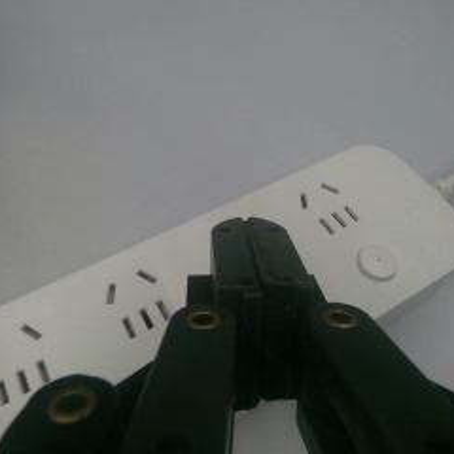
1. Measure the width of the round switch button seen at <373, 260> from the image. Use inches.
About 0.6 in
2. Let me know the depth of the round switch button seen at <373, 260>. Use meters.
About 0.152 m
